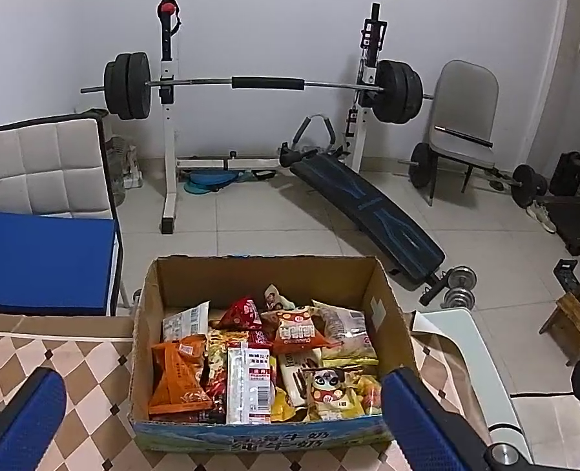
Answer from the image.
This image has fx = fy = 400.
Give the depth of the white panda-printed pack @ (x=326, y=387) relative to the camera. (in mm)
Approximately 450mm.
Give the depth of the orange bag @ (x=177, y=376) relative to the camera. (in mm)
Approximately 433mm.
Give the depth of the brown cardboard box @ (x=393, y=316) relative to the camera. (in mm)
Approximately 515mm.
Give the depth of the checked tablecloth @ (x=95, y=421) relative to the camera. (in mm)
Approximately 423mm.
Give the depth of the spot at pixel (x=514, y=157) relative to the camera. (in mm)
Approximately 2941mm.
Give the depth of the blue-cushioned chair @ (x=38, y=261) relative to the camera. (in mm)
Approximately 861mm.
